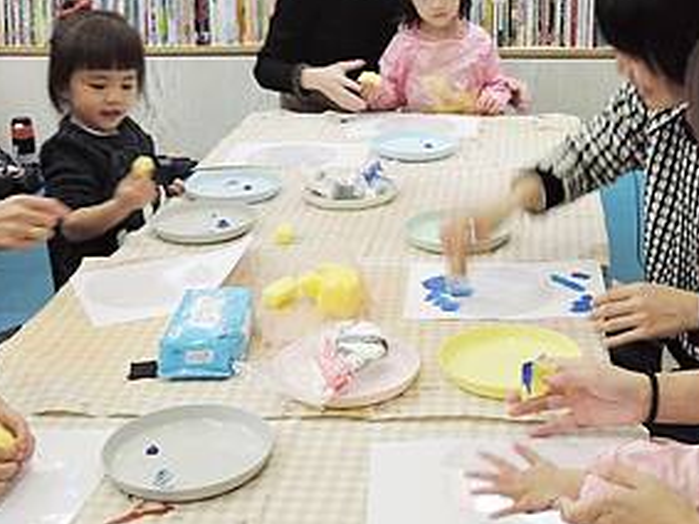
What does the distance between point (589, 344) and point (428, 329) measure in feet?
0.71

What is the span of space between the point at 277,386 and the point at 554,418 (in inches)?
13.2

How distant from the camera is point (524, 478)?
109 cm

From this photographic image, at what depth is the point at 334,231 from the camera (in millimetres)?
1906

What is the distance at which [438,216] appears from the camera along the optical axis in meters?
1.90

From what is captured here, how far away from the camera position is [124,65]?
2237mm

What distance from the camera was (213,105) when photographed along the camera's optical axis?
378 cm

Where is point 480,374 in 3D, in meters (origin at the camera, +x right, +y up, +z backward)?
(0.16, -0.14, -1.37)

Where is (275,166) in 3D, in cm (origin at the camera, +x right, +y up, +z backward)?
(-15, 19, -227)

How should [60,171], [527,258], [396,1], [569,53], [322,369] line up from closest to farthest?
[322,369] → [527,258] → [60,171] → [396,1] → [569,53]

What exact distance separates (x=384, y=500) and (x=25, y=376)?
0.53 meters

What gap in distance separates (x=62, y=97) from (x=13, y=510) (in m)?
1.32

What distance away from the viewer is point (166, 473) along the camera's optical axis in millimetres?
1187

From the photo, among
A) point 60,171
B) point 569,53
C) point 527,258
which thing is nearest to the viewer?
point 527,258

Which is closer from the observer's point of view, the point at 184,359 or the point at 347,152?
the point at 184,359

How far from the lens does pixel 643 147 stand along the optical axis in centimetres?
179

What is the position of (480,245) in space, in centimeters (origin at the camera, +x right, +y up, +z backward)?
(21, 3, -178)

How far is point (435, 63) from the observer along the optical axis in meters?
2.88

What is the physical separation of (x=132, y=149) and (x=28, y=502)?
1255 mm

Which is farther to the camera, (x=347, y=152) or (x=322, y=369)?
(x=347, y=152)

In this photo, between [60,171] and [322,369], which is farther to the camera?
[60,171]

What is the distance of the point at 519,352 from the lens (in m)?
1.42

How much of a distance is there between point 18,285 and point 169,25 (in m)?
1.01
